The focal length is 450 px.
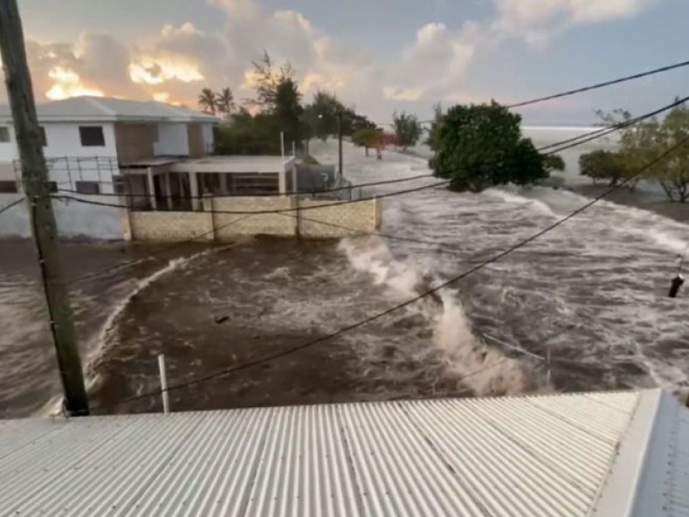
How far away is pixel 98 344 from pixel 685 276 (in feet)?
67.1

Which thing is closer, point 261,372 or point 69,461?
point 69,461

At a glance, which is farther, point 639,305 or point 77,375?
point 639,305

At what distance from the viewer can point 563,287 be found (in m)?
16.3

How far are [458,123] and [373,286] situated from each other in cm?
2234

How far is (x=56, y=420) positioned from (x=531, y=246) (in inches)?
810

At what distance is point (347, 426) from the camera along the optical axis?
5.11 metres

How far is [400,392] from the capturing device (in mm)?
9900

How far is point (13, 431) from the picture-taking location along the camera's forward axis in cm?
546

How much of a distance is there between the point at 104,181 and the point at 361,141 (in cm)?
5078

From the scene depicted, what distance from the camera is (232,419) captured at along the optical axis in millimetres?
5770

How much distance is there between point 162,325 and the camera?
1334cm

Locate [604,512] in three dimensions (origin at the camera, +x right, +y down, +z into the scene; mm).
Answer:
(1472, 1437, 2598)

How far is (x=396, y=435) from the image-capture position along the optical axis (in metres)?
4.67

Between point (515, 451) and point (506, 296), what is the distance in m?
12.1

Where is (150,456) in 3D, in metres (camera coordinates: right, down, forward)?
(-1.90, 1.94, 4.34)

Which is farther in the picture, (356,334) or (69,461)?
(356,334)

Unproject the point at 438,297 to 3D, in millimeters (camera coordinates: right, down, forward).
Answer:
(3146, 1298, 15149)

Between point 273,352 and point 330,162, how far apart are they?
4268cm

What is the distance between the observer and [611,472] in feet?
10.2

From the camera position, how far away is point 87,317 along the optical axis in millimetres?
13886

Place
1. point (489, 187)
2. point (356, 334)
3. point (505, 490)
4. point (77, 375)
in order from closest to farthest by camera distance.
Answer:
1. point (505, 490)
2. point (77, 375)
3. point (356, 334)
4. point (489, 187)

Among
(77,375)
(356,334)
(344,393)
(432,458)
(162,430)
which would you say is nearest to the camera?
(432,458)
